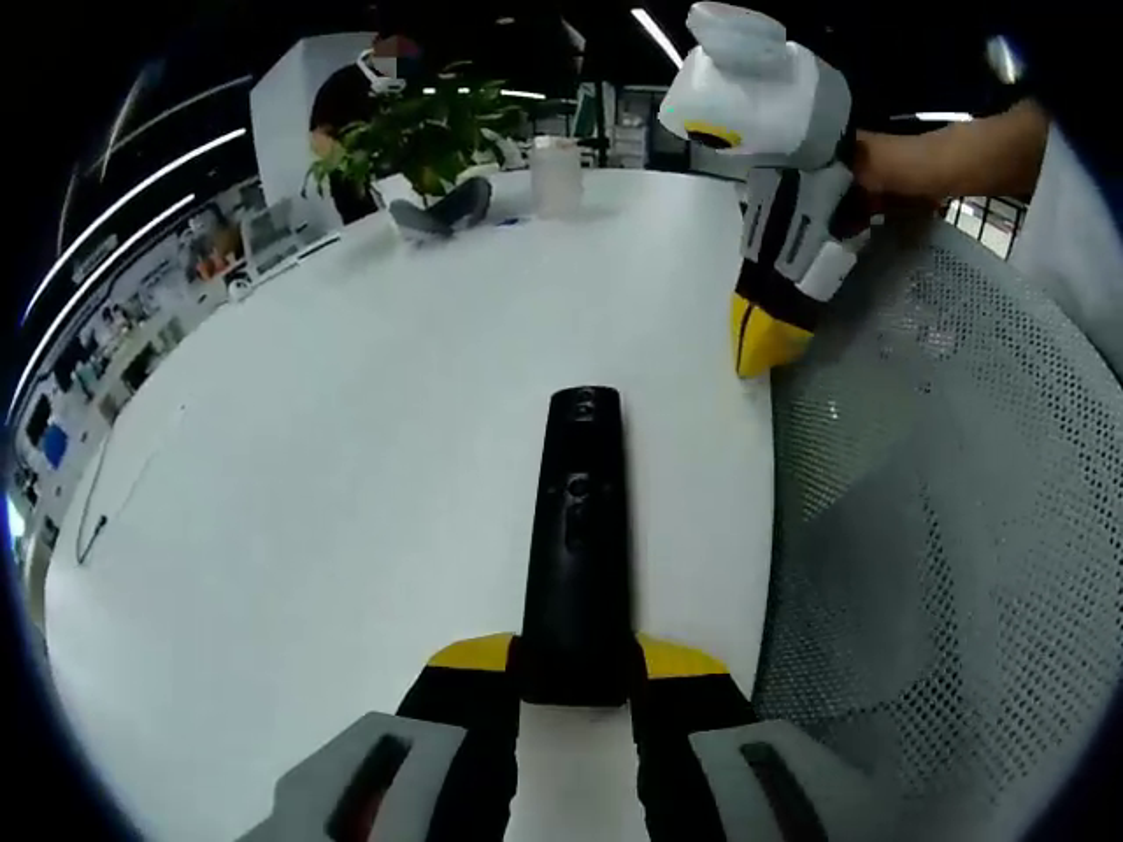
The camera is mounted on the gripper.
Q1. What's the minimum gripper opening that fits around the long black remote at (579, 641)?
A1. 3.5 centimeters.

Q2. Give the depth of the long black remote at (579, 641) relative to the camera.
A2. 10.4 centimeters.

